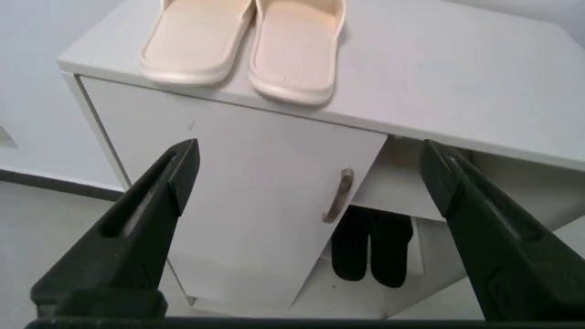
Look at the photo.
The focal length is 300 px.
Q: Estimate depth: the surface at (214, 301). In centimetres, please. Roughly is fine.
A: 71 cm
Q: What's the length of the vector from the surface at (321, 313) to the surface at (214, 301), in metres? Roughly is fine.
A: 0.26 m
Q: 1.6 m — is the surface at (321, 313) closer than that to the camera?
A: yes
